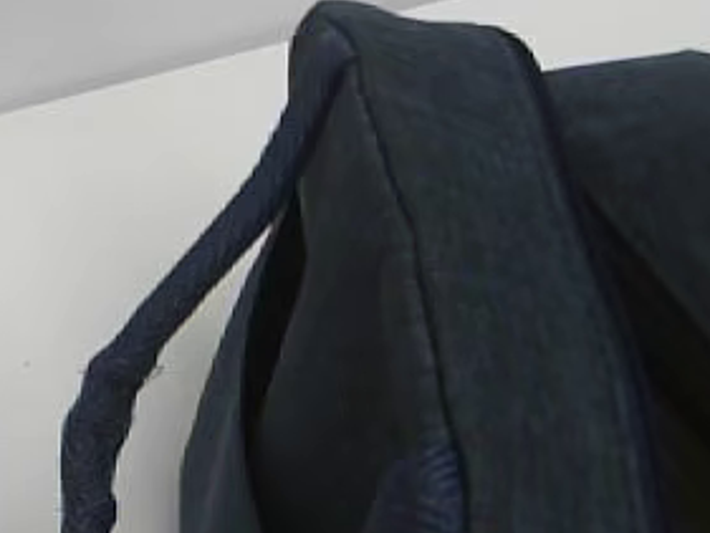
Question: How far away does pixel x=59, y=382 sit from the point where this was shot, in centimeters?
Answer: 45.0 centimeters

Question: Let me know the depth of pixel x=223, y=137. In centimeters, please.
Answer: 55.7 centimeters

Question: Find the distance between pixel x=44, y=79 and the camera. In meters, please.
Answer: 0.578 meters

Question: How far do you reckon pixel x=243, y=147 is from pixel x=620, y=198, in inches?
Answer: 13.0 inches

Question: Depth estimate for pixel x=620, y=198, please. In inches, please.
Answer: 9.4 inches

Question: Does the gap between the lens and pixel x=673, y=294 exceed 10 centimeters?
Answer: yep

